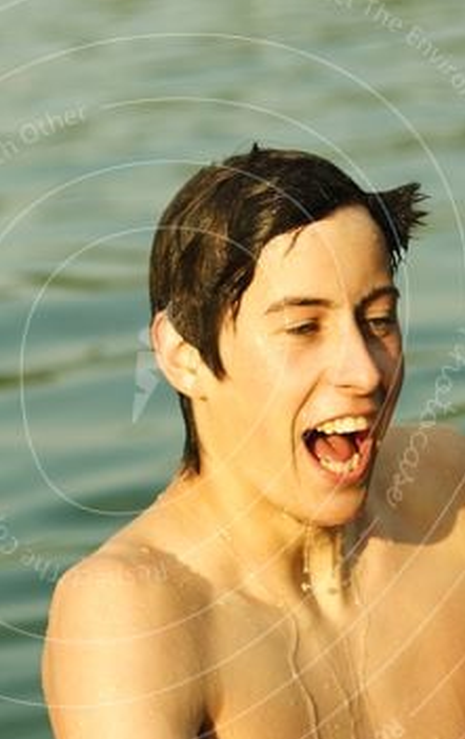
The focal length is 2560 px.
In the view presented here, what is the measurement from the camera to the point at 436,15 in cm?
1809

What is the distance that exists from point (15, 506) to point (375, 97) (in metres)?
6.70

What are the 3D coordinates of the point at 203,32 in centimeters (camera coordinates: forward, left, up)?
(1758, 20, 230)

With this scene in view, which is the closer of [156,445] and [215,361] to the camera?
[215,361]

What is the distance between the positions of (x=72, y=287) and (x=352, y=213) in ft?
23.9

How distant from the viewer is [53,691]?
4478 millimetres

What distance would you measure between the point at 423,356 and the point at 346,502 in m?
5.41

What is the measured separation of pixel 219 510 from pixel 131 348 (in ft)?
19.9

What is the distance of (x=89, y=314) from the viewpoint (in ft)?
37.0

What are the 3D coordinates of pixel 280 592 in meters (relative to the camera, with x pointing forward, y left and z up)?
(4.80, -0.09, -0.42)

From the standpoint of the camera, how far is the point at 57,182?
13.5 m

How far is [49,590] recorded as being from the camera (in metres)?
8.22

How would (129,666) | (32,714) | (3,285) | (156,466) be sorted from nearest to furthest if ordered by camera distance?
(129,666) → (32,714) → (156,466) → (3,285)

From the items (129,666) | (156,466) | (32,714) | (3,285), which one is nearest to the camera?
(129,666)

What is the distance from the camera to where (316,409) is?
453cm

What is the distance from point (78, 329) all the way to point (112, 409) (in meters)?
1.28

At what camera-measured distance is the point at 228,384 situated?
464cm

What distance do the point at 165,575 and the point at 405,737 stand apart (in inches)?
28.6

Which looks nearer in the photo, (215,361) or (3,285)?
(215,361)

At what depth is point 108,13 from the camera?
19.6m

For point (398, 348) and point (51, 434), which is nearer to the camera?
point (398, 348)

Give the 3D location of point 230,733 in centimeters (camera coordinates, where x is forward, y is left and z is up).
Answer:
(463, 0, -66)

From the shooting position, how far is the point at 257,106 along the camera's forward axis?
1488cm
